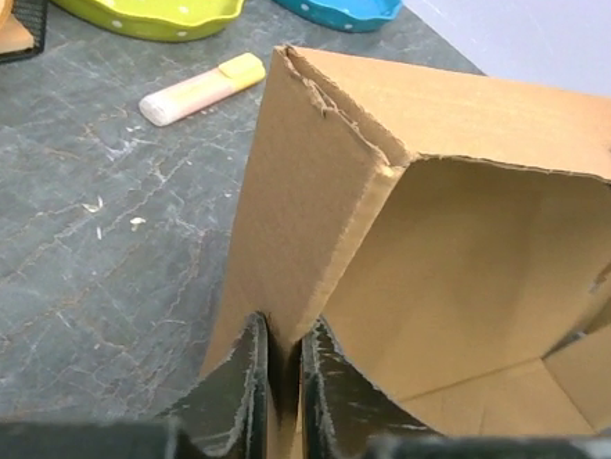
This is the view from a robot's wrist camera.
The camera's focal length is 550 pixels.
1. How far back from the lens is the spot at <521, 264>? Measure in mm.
roughly 264 millimetres
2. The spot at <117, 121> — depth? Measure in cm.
roughly 34.4 centimetres
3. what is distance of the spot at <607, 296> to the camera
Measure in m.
roughly 0.339 metres
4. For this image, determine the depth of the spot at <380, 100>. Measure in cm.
roughly 12.3 centimetres
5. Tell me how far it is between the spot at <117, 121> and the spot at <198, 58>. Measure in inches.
roughly 4.3 inches
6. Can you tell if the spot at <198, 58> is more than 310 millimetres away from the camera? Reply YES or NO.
YES
